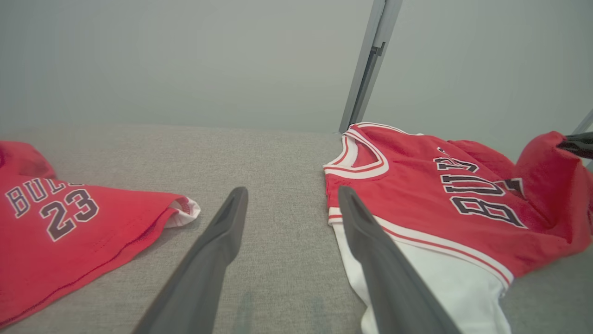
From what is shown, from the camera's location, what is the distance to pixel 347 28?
54.4 centimetres

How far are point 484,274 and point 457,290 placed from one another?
26 millimetres

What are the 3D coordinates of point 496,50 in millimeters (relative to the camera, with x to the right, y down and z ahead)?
(563, -308, 616)

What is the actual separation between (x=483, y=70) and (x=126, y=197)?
2.871 ft

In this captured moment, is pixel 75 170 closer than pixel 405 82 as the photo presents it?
Yes

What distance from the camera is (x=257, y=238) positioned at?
0.186m

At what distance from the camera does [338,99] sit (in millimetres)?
647

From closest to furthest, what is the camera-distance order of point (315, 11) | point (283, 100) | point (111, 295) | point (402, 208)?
point (111, 295) → point (402, 208) → point (315, 11) → point (283, 100)

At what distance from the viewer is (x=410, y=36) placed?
1.894 ft

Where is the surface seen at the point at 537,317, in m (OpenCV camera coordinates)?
(0.187, 0.121, 0.162)

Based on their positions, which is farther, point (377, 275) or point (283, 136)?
point (283, 136)

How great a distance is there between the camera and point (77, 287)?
138mm

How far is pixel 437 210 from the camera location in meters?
0.231

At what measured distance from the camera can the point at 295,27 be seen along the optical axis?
52.1 centimetres

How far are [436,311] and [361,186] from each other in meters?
0.200

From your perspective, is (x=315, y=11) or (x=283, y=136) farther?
(x=315, y=11)

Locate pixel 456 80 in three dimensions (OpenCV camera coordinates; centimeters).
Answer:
(47.0, -23.5, 65.5)

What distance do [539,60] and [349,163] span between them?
808 mm

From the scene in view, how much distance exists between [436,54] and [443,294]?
654mm

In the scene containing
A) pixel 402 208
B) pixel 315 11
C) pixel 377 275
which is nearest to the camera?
pixel 377 275

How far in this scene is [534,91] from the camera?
0.699m

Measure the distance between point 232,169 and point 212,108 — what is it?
0.386 metres

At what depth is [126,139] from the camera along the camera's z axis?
30.0 cm
